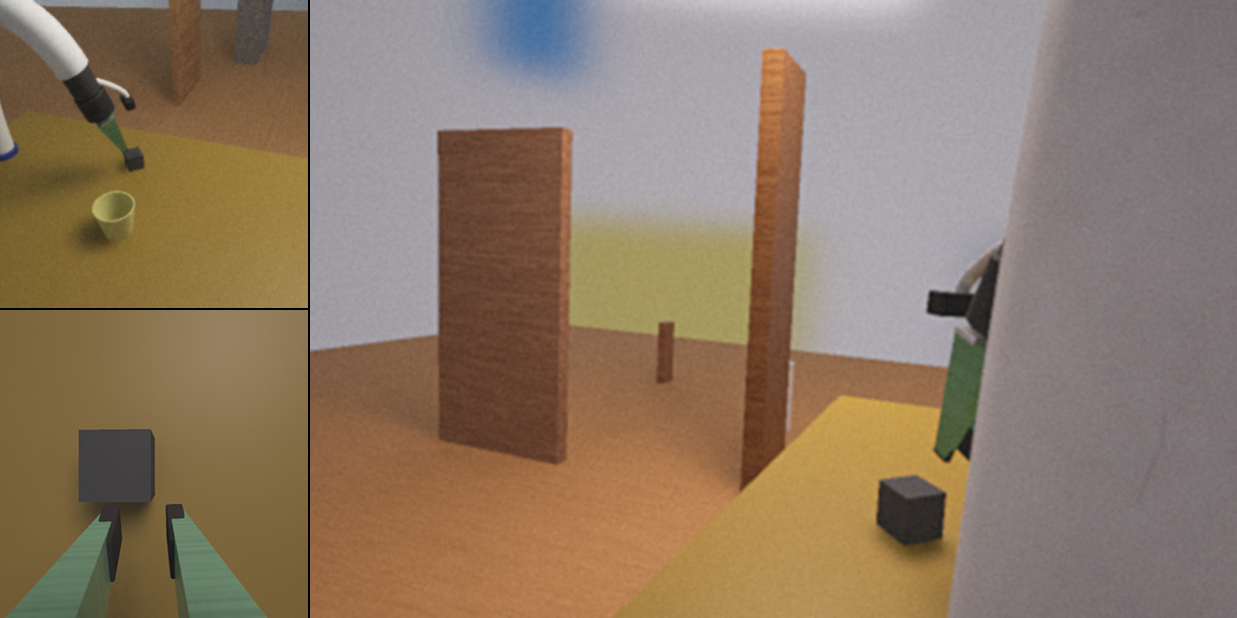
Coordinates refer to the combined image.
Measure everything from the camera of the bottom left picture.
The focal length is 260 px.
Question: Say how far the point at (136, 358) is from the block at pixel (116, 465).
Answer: 9.8 cm

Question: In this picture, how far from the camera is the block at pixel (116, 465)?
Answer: 16.3 cm

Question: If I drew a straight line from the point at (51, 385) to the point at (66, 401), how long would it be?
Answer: 1.8 cm

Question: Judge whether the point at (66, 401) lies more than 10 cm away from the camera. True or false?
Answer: true

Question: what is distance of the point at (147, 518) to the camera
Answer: 20.7 cm

